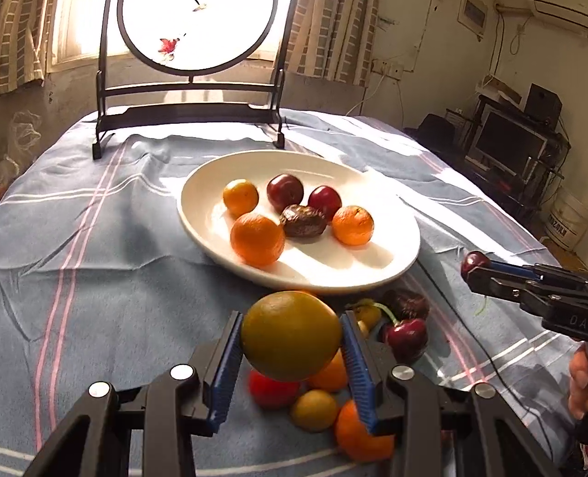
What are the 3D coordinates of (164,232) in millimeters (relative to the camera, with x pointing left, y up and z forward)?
(119, 6, 241)

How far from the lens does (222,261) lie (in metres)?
0.20

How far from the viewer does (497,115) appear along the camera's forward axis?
4.049ft

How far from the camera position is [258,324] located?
0.10m

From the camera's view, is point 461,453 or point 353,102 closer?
point 461,453

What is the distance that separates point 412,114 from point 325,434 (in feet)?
5.38

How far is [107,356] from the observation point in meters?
0.15

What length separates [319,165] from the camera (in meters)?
0.39

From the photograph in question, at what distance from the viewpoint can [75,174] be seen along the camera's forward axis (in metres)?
0.31

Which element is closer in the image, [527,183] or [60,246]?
[60,246]

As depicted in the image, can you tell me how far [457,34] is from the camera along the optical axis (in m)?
1.13

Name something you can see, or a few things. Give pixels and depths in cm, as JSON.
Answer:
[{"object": "white plate", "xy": [400, 242], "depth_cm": 28.5}, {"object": "yellow-green citrus", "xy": [290, 334], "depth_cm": 9.9}, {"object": "tabletop", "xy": [111, 270], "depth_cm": 20.6}]

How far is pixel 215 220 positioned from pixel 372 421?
24.8 cm

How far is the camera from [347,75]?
105.0 centimetres

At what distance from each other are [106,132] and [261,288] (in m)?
0.45

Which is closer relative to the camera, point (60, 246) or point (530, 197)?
point (60, 246)

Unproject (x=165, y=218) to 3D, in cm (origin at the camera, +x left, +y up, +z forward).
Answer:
(13.1, 2.2, 26.7)

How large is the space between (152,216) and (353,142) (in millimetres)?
513
